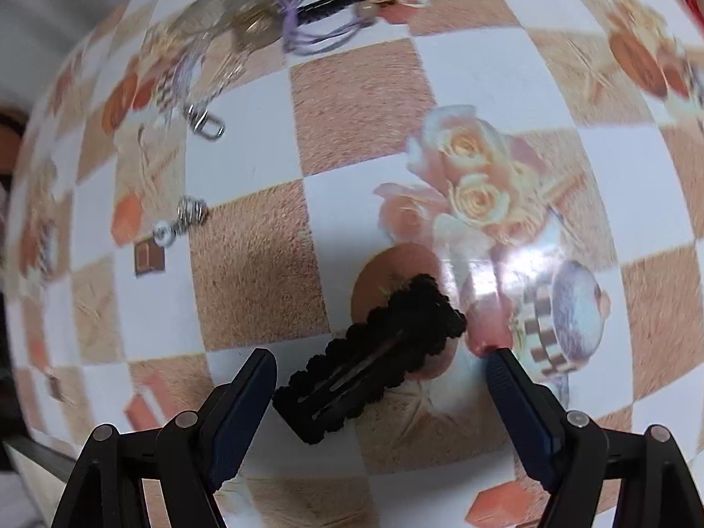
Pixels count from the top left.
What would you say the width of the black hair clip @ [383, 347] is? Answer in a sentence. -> In reality, the black hair clip @ [383, 347] is 1 inch wide.
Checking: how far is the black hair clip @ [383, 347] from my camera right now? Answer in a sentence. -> In camera coordinates, the black hair clip @ [383, 347] has a depth of 5 inches.
